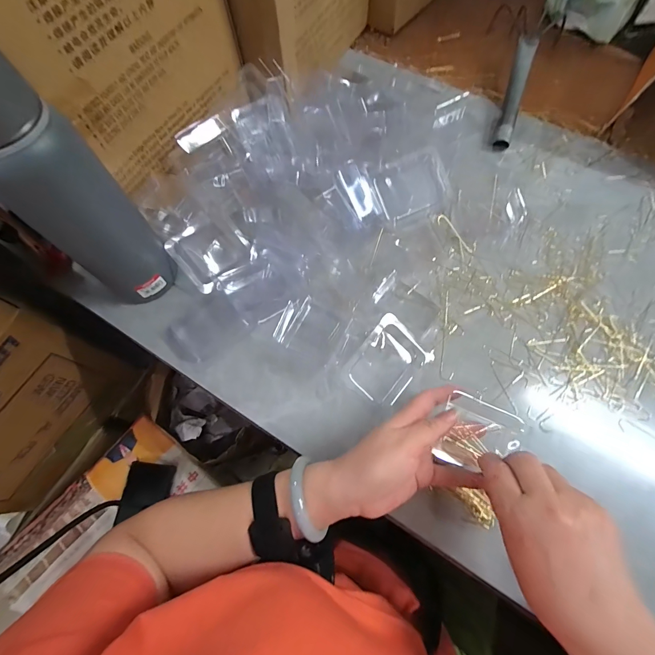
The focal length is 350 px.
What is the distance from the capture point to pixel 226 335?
42.0 centimetres

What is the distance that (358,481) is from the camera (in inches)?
10.95

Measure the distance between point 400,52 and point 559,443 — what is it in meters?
0.69

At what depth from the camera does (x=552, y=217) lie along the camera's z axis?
1.566ft

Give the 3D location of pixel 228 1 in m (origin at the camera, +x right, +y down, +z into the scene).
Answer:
(-0.125, -0.411, 0.441)

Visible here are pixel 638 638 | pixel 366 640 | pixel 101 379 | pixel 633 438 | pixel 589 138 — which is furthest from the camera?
pixel 101 379

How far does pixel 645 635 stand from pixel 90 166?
517 millimetres

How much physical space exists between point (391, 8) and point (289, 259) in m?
0.51

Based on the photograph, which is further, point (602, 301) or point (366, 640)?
point (602, 301)

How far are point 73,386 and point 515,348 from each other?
0.68m

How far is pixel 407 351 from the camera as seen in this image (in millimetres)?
402

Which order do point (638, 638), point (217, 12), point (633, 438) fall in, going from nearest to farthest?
1. point (638, 638)
2. point (633, 438)
3. point (217, 12)

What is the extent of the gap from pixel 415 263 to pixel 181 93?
36.2 cm

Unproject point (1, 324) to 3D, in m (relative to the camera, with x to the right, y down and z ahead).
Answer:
(-0.414, -0.003, 0.445)

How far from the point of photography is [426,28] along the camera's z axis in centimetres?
66.1

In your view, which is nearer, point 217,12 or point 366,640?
point 366,640

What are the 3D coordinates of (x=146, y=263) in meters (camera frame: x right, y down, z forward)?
(-0.206, -0.073, 0.399)

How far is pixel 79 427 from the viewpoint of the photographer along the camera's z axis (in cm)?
65.8

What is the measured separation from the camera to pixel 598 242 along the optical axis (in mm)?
463

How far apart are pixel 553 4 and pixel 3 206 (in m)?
0.88

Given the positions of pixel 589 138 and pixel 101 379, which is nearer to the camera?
pixel 589 138

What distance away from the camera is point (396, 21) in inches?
25.10

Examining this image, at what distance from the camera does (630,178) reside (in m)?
0.50
